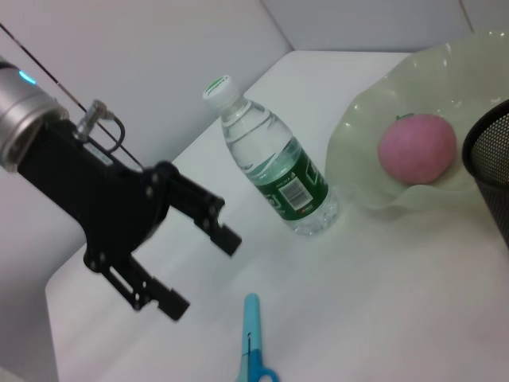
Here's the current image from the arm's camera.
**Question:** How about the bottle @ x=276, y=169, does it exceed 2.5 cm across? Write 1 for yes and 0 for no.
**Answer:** 1

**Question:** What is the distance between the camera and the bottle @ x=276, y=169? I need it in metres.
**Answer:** Approximately 0.440 m.

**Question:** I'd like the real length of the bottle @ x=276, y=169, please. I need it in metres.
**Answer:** Approximately 0.179 m.

